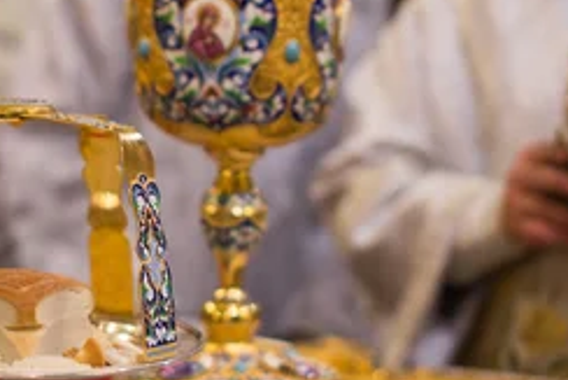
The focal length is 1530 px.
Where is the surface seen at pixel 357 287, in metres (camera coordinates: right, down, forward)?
(0.13, 0.17, 2.65)

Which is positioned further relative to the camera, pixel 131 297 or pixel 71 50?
pixel 71 50

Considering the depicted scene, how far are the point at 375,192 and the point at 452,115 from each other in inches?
7.8

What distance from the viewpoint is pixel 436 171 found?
8.46ft

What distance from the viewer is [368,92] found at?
8.67 ft

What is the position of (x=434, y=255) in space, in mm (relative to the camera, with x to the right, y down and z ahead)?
(232, 102, 2410)

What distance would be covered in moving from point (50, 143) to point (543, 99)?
127 centimetres

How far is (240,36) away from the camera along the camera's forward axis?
1616mm

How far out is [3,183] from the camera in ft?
11.0

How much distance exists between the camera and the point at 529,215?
2.20 m

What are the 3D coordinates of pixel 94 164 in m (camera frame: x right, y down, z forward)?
(-0.19, -0.03, 1.49)

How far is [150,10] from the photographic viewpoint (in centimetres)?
165

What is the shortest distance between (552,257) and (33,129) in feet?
4.49

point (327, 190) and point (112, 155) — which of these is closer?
point (112, 155)

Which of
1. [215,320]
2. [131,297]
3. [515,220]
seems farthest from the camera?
[515,220]

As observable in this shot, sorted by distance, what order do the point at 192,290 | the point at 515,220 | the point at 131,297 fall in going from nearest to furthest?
the point at 131,297
the point at 515,220
the point at 192,290

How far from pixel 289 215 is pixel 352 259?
821 mm

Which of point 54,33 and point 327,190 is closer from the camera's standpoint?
point 327,190

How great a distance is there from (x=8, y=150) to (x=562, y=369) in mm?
1436

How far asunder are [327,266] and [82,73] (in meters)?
0.70

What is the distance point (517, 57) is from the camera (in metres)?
2.53

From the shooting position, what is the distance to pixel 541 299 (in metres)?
2.43

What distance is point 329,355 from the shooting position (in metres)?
2.23
